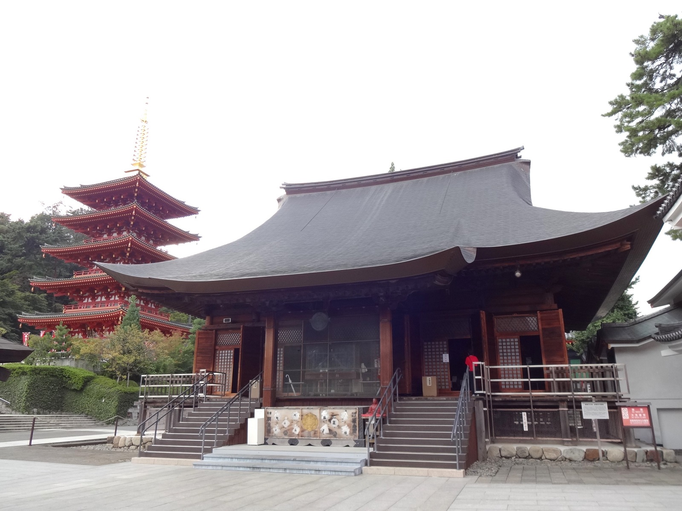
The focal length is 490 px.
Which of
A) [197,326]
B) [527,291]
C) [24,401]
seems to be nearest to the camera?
[527,291]

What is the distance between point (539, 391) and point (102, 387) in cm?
1975

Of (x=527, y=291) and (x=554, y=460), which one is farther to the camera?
(x=527, y=291)

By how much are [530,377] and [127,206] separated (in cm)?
2807

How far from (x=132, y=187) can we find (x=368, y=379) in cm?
2746

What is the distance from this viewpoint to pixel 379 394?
11.1 m

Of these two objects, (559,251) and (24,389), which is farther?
(24,389)

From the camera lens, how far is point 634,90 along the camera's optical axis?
14664 mm

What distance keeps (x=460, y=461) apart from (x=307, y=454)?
2.89 metres

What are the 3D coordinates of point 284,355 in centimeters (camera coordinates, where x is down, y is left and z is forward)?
(260, 145, 1269)

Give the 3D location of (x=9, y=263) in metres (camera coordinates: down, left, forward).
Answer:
(0.76, 30.12, 44.50)

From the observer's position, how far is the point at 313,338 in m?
12.5

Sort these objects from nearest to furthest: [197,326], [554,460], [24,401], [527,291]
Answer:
[554,460], [527,291], [24,401], [197,326]

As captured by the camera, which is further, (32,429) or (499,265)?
(32,429)

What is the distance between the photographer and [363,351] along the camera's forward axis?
11914 millimetres

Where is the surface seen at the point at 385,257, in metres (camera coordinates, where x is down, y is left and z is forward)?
(0.05, -1.01, 10.95)

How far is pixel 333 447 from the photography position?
10281mm

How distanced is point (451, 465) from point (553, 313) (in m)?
4.88

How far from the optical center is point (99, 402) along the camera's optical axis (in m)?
22.4

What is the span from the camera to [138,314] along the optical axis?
28.1m

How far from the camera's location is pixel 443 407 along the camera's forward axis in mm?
10039

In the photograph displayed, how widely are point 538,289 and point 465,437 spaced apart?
179 inches

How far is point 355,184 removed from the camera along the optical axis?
62.6 feet
